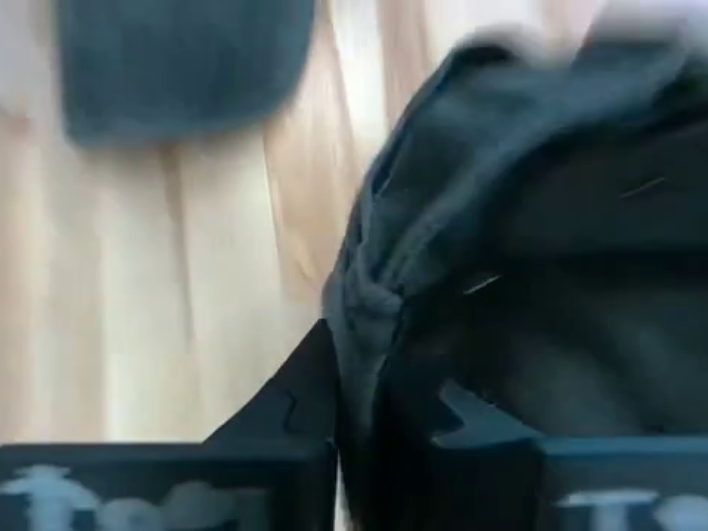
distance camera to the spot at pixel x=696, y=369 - 18cm
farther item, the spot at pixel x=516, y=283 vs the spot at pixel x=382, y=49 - The spot at pixel x=382, y=49
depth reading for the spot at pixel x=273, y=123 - 25cm
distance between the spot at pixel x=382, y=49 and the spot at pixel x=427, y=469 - 23cm
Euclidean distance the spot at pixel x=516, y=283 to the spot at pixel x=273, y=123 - 14cm
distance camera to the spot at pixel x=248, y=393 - 21cm
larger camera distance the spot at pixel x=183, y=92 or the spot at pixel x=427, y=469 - The spot at pixel x=183, y=92
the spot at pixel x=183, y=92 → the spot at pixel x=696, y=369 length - 27cm
